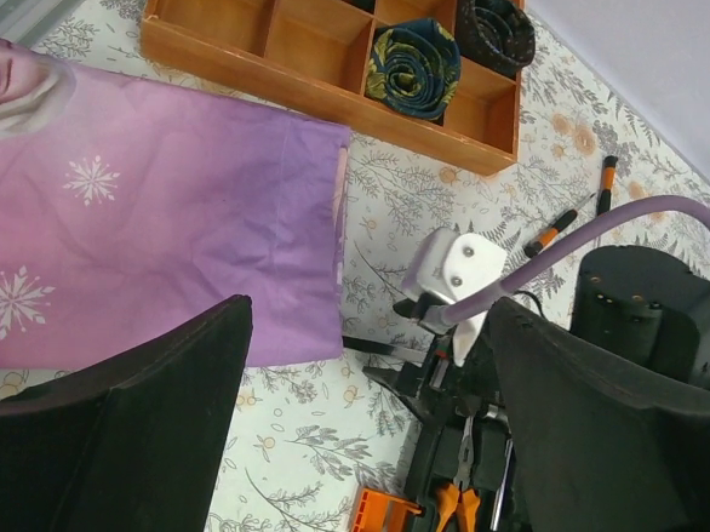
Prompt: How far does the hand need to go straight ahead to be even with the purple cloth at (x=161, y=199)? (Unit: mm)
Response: 162

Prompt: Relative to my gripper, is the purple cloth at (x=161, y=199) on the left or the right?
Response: left

